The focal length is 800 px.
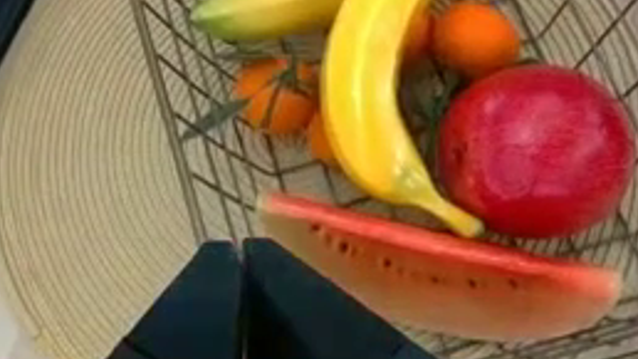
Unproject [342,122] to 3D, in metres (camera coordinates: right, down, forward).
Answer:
(0.009, -0.027, 0.380)

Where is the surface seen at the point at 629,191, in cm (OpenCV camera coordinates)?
(14.9, 0.5, 43.2)

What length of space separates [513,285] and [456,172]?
0.187ft

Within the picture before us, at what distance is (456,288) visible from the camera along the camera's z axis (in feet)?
1.23

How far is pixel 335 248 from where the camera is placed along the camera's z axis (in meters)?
0.38

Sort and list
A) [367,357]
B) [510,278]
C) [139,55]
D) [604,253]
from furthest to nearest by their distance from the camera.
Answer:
[139,55]
[604,253]
[510,278]
[367,357]

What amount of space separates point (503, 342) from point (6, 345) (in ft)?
0.84

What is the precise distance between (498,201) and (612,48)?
13.5 cm

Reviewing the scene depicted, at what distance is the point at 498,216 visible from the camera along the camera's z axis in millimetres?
377

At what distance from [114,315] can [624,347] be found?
9.84 inches

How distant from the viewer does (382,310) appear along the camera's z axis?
1.322 ft

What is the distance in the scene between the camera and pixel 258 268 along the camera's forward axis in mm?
99

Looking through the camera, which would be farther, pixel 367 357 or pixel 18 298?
pixel 18 298

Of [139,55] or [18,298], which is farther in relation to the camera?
[139,55]

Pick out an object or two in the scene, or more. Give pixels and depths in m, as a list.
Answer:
- red apple [537,147]: 0.369 m
- round tan mat [80,154]: 0.456 m

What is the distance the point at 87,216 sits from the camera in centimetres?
44.5

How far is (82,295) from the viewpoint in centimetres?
43.2

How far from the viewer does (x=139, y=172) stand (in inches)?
17.75
